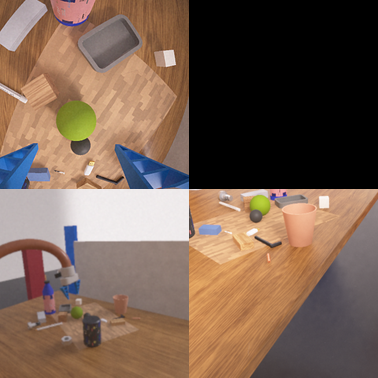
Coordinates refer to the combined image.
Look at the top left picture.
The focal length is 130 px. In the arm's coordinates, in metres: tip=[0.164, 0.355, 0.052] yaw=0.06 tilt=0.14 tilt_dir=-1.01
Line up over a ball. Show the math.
Ball: pixel (76, 121)
Spot straight below the gripper: (74, 122)
Gap right in the image ≈ 0.003 m
Gap up in the image ≈ 0.002 m
Image right, in the arm's axes = (cos(yaw), sin(yaw)) = (cos(0.06), sin(0.06)) = (0.998, 0.060)
Image up, in the arm's axes = (-sin(yaw), cos(yaw)) = (-0.060, 0.998)
Move = gap right × image right + gap up × image up = 0.003 × (0.998, 0.060) + 0.002 × (-0.060, 0.998) = (0.003, 0.002) m
Target = tip + move = (0.164, 0.355) + (0.003, 0.002) = (0.167, 0.357) m
Length of the move = √(0.003² + 0.002²) = 0.004 m
Lined up before moving (within 0.02 m)? 0.004 < 0.02, so yes
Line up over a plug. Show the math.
Plug: pixel (89, 167)
Spot straight below the gripper: (74, 122)
Gap right in the image ≈ 0.038 m
Gap up in the image ≈ -0.148 m
Image right, in the arm's axes = (cos(yaw), sin(yaw)) = (cos(0.06), sin(0.06)) = (0.998, 0.060)
Image up, in the arm's axes = (-sin(yaw), cos(yaw)) = (-0.060, 0.998)
Move = gap right × image right + gap up × image up = 0.038 × (0.998, 0.060) + (-0.148) × (-0.060, 0.998) = (0.047, -0.145) m
Target = tip + move = (0.164, 0.355) + (0.047, -0.145) = (0.211, 0.210) m
Length of the move = √(0.047² + (-0.145)²) = 0.152 m
Lined up before moving (within 0.02 m)? 0.152 ≥ 0.02, so no
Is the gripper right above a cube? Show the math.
Cube: pixel (40, 91)
Spot straight below the gripper: (74, 122)
Gap right in the image ≈ -0.049 m
Gap up in the image ≈ 0.040 m
Image right, in the arm's axes = (cos(yaw), sin(yaw)) = (cos(0.06), sin(0.06)) = (0.998, 0.060)
Image up, in the arm's axes = (-sin(yaw), cos(yaw)) = (-0.060, 0.998)
Move = gap right × image right + gap up × image up = -0.049 × (0.998, 0.060) + 0.040 × (-0.060, 0.998) = (-0.051, 0.037) m
Target = tip + move = (0.164, 0.355) + (-0.051, 0.037) = (0.113, 0.392) m
Length of the move = √((-0.051)² + 0.037²) = 0.063 m
Lined up (within 0.02 m)? 0.063 ≥ 0.02, so no
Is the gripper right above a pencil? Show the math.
Pencil: pixel (1, 86)
Spot straight below the gripper: (74, 122)
Gap right in the image ≈ -0.133 m
Gap up in the image ≈ 0.046 m
Image right, in the arm's axes = (cos(yaw), sin(yaw)) = (cos(0.06), sin(0.06)) = (0.998, 0.060)
Image up, in the arm's axes = (-sin(yaw), cos(yaw)) = (-0.060, 0.998)
Move = gap right × image right + gap up × image up = -0.133 × (0.998, 0.060) + 0.046 × (-0.060, 0.998) = (-0.135, 0.038) m
Target = tip + move = (0.164, 0.355) + (-0.135, 0.038) = (0.029, 0.393) m
Length of the move = √((-0.135)² + 0.038²) = 0.140 m
Lined up (within 0.02 m)? 0.140 ≥ 0.02, so no
